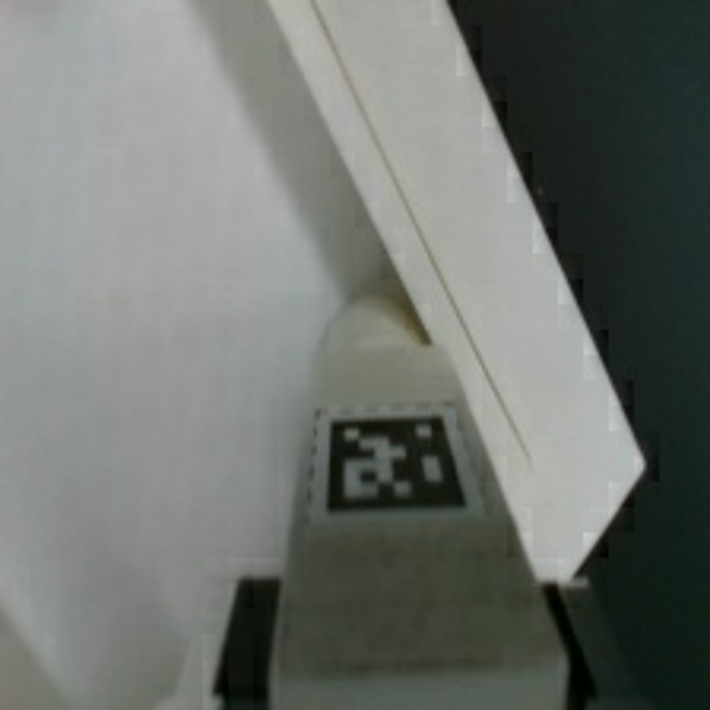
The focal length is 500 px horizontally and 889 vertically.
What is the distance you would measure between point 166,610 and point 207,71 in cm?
8.9

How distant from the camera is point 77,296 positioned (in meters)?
0.135

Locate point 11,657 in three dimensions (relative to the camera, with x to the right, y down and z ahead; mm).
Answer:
(-105, 52, 151)

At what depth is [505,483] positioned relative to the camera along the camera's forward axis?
121 millimetres

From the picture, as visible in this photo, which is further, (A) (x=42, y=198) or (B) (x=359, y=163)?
(A) (x=42, y=198)

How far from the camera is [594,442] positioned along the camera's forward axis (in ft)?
0.399

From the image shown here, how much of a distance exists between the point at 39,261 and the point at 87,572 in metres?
0.052

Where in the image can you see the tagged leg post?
[397, 477]

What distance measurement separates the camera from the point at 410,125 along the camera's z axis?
108 millimetres

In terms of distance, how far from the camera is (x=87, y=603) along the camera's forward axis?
5.87 inches

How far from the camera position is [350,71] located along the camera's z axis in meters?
0.106

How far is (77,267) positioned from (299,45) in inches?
2.89

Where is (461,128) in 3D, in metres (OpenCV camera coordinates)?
(0.022, -0.027, 0.109)

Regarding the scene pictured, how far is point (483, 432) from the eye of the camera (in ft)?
0.389

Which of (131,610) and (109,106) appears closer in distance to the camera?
(109,106)

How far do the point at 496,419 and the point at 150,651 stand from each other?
0.360 ft

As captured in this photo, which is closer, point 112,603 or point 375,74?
point 375,74

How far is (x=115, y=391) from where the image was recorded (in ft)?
0.458
